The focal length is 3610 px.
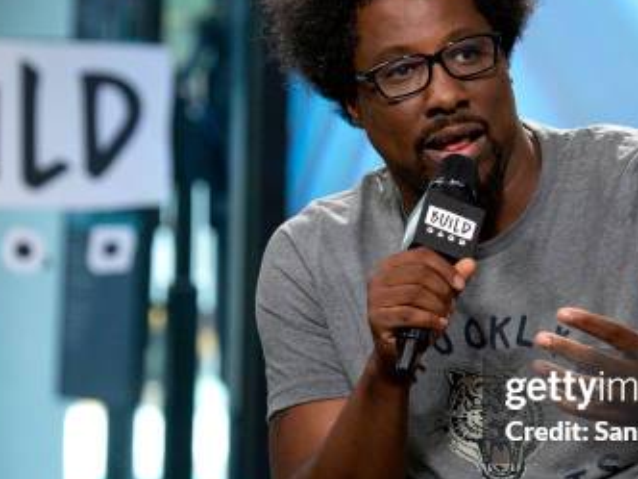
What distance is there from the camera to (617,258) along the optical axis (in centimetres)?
395

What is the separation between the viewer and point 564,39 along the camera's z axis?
23.1 feet

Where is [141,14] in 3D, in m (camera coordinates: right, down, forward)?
(-0.35, -0.44, 7.11)

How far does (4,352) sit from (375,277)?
363 cm

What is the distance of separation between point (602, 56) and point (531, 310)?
3.16 metres

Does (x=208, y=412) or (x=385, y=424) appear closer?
(x=385, y=424)

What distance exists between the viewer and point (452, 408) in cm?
398

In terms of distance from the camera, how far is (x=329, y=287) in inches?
167

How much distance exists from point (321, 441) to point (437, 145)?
401 mm

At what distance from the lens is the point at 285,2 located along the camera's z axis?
14.8ft

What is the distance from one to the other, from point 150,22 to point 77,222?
421 mm

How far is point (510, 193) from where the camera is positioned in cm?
413

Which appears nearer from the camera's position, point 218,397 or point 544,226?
point 544,226

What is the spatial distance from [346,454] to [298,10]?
2.37 ft

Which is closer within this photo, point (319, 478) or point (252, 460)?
point (319, 478)

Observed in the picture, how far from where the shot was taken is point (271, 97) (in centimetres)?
704

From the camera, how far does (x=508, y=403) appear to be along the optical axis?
346 centimetres

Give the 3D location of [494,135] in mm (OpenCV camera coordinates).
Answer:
(192, -113, 3946)

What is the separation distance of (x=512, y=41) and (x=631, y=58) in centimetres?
278

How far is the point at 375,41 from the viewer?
4.13m

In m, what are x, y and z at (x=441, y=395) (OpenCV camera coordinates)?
(0.14, 0.17, 4.02)
